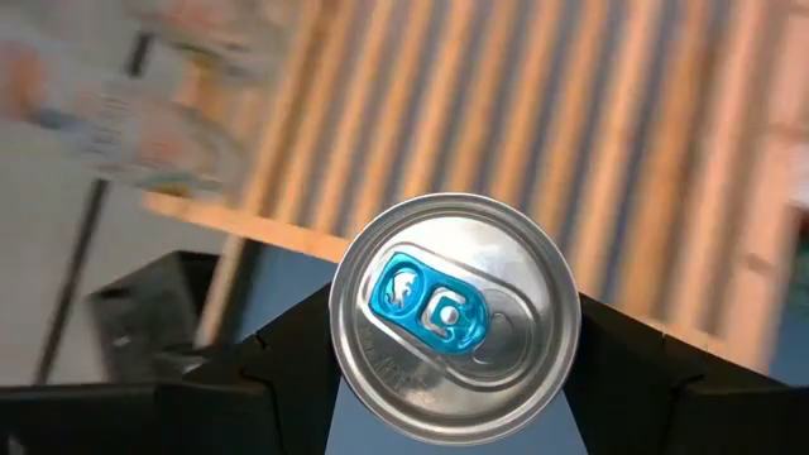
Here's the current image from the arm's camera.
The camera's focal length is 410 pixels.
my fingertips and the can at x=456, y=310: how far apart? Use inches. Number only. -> 0.9
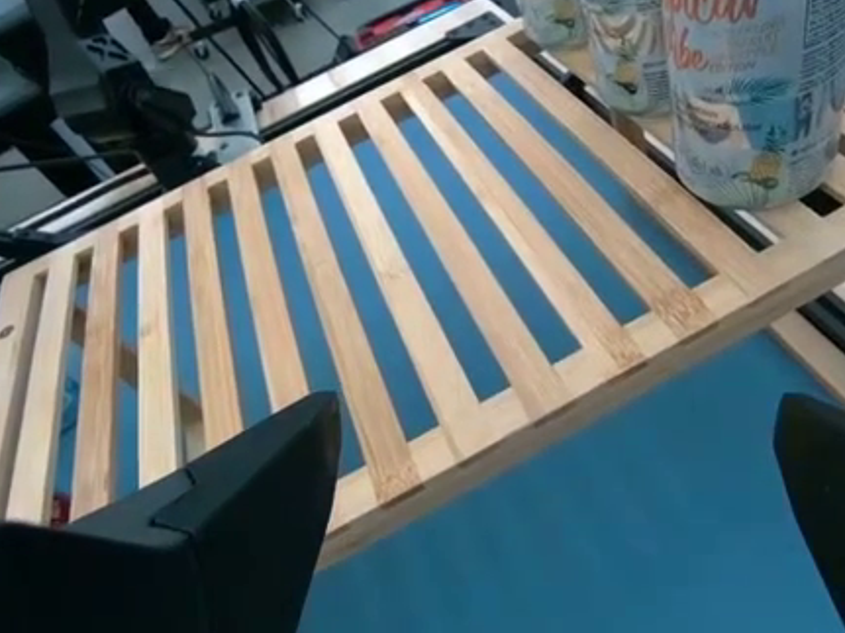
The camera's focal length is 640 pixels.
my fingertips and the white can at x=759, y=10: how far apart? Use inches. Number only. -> 5.2
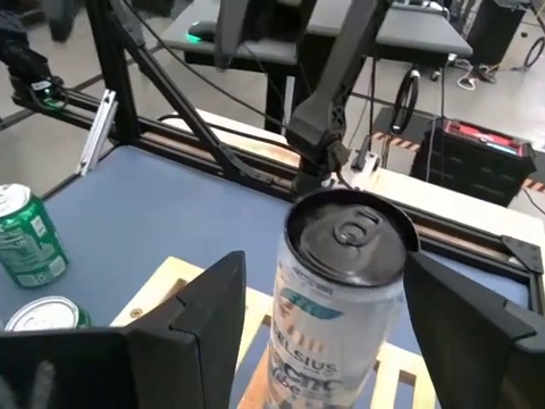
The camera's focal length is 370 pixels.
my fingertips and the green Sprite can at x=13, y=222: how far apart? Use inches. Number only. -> 16.6
